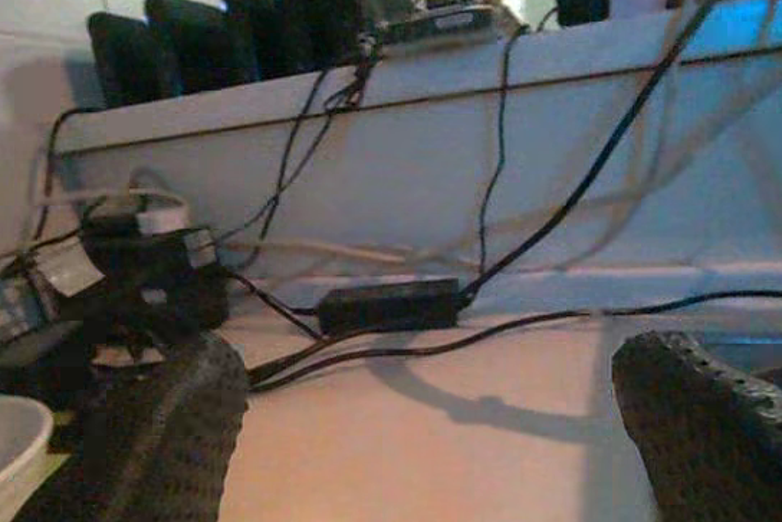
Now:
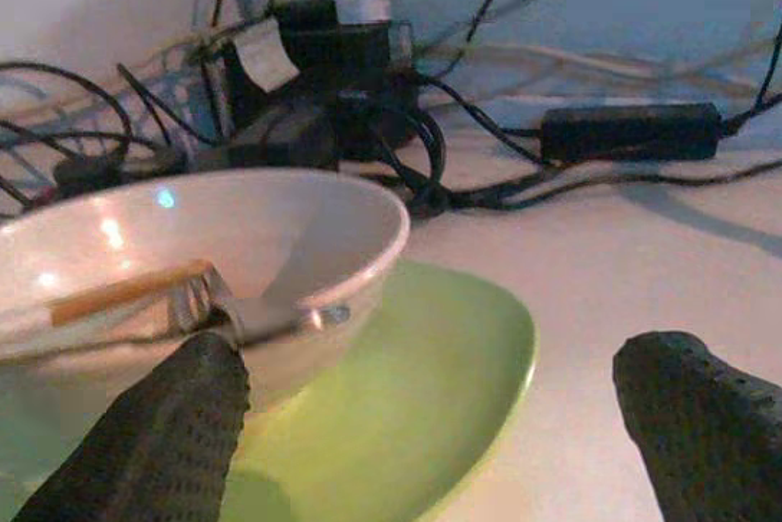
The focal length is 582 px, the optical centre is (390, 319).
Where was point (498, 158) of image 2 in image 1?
[284, 337]
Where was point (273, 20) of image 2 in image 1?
[76, 237]
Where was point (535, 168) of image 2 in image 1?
[308, 345]
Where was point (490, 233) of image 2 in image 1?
hidden
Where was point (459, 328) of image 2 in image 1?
out of view
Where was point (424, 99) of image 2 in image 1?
[231, 286]
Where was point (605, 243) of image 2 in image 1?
[327, 418]
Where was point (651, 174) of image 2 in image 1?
[401, 345]
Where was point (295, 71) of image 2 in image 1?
[99, 275]
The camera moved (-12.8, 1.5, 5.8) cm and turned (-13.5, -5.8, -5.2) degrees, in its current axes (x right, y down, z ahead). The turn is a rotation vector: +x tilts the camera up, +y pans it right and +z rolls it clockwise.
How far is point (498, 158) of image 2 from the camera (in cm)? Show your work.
Same point in image 1: (284, 337)
Lens distortion: small
Corrected for the turn = (284, 337) rotated by (13.5, 5.8, 5.2) degrees = (348, 192)
Shift in x = 348 − 498 = -150 px
Pixels from centre = 348 − 390 = -42 px
Depth = (focal length × move right − pixels from centre × move ahead) ÷ shift = (582 × (-12.8) − (-42) × 5.8) ÷ (-150) = (-7449.6 − (-243.6)) ÷ (-150) = -7206 ÷ (-150) = 48.0 cm
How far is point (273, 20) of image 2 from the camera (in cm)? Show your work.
Same point in image 1: (76, 237)
Lens distortion: small
Corrected for the turn = (76, 237) rotated by (13.5, 5.8, 5.2) degrees = (145, 70)
Shift in x = 145 − 273 = -128 px
Pixels from centre = 145 − 390 = -245 px
Depth = (focal length × move right − pixels from centre × move ahead) ÷ shift = (582 × (-12.8) − (-245) × 5.8) ÷ (-128) = (-7449.6 − (-1421)) ÷ (-128) = -6028.6 ÷ (-128) = 47.1 cm
